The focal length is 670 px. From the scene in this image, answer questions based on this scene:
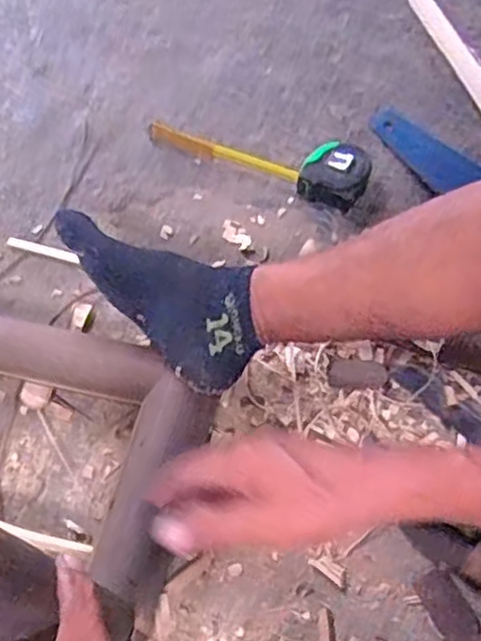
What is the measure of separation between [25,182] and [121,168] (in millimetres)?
124

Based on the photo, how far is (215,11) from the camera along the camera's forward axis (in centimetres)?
104.2

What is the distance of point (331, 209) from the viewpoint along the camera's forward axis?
0.859 m

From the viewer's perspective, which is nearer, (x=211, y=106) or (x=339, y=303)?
(x=339, y=303)

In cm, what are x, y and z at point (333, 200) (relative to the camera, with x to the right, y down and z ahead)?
(11.4, -14.3, 85.5)

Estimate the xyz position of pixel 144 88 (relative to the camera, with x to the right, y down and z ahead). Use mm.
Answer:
(-129, -307, 965)

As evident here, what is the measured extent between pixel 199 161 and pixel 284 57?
0.223 m

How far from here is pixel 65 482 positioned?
687 mm

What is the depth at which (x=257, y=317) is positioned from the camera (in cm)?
62.1

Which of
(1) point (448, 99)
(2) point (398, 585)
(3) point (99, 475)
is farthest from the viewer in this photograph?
(1) point (448, 99)

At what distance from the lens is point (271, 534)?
367mm

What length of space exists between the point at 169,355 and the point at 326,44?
22.96 inches

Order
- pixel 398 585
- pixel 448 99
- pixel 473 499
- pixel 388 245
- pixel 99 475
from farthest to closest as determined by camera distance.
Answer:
pixel 448 99, pixel 99 475, pixel 398 585, pixel 388 245, pixel 473 499

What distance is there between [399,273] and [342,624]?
0.332 m

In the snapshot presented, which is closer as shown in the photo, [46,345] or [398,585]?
[398,585]

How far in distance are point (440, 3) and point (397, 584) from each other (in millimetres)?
812

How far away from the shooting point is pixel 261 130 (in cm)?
92.7

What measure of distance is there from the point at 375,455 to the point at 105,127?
2.264 feet

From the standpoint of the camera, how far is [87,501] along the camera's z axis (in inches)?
26.57

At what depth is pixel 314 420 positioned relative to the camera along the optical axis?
2.329 feet

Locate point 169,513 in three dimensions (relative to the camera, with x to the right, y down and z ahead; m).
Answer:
(-0.041, 0.112, 0.378)

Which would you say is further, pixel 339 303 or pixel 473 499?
pixel 339 303

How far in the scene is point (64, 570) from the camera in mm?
376
